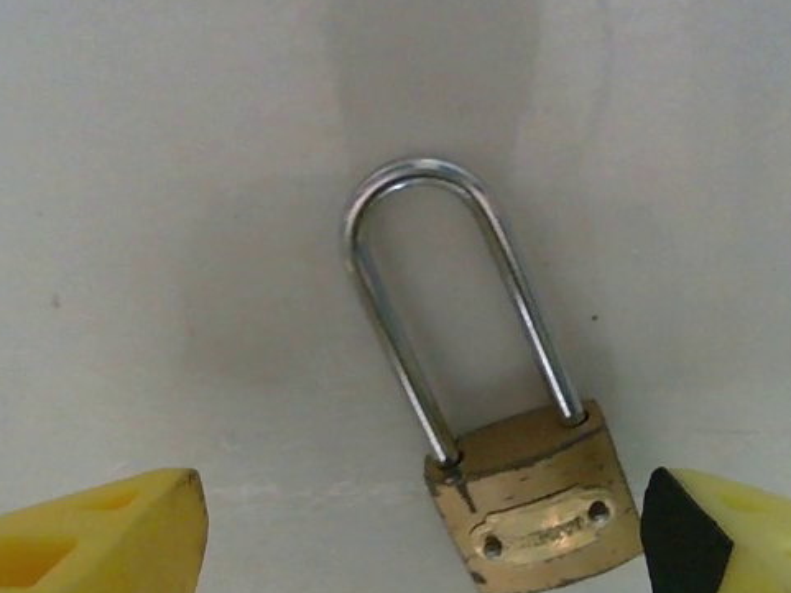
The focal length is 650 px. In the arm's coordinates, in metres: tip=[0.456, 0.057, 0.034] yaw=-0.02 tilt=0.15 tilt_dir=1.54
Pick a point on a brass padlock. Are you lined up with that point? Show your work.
Brass padlock: pixel (533, 501)
Where the gripper would land: (426, 461)
Offset right in the image ≈ 0.017 m
Offset up in the image ≈ -0.004 m
Image right, in the arm's axes = (cos(yaw), sin(yaw)) = (cos(-0.02), sin(-0.02)) = (1.000, -0.020)
Image up, in the arm's axes = (-sin(yaw), cos(yaw)) = (0.020, 1.000)
Move = offset right · image right + offset up · image up = 0.017 · (1.000, -0.020) + (-0.004) · (0.020, 1.000) = (0.017, -0.004) m
New position = tip + move = (0.456, 0.057) + (0.017, -0.004) = (0.473, 0.053) m
Length of the move = √(0.017² + (-0.004)²) = 0.017 m
Lined up (within 0.02 m)? 0.017 < 0.02, so yes
